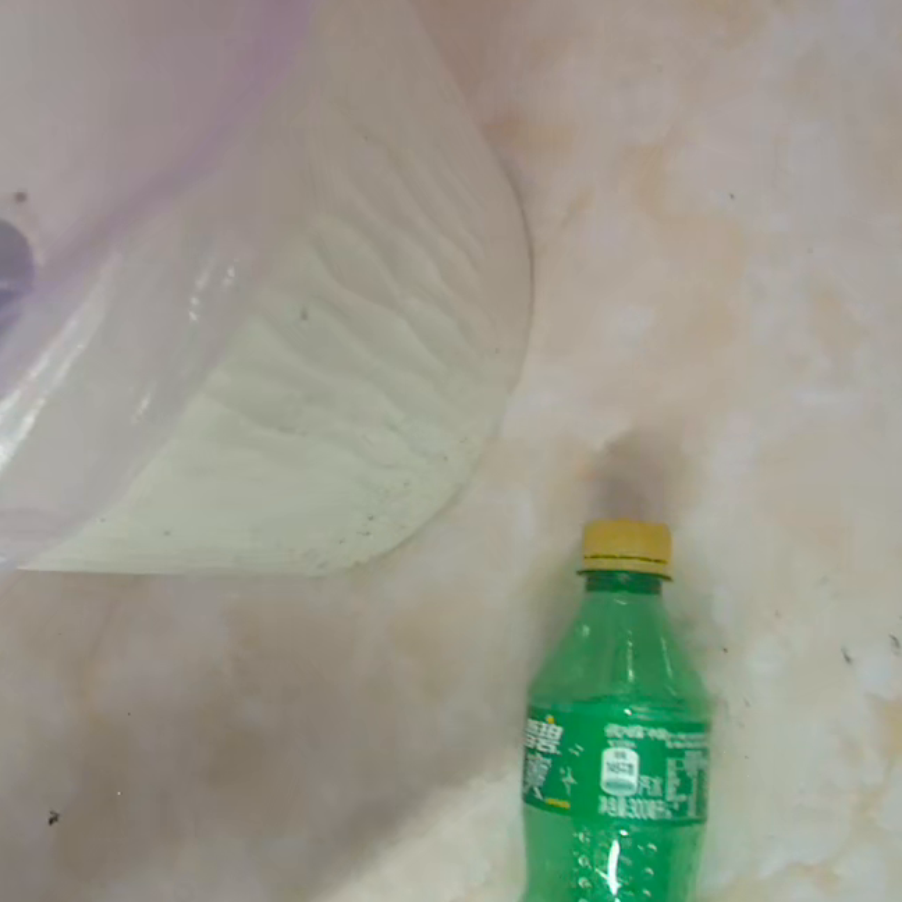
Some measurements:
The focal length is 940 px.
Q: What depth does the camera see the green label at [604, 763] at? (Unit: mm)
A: 296 millimeters
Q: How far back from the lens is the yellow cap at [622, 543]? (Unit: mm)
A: 317 millimeters
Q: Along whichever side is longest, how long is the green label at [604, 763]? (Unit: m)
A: 0.058 meters
